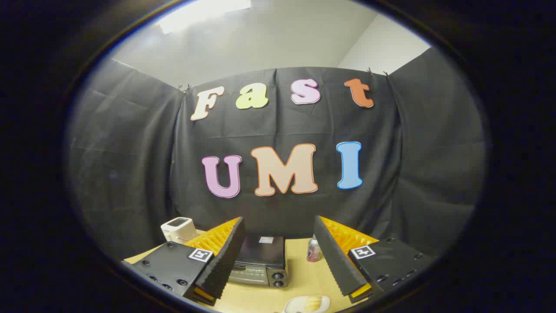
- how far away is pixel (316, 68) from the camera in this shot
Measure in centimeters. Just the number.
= 79.5
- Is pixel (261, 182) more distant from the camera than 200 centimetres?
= no
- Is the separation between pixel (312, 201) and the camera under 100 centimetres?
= yes
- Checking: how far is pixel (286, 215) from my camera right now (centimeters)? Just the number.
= 74.9
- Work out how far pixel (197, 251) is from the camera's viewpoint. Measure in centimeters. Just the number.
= 6.1
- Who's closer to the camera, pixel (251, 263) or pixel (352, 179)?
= pixel (251, 263)
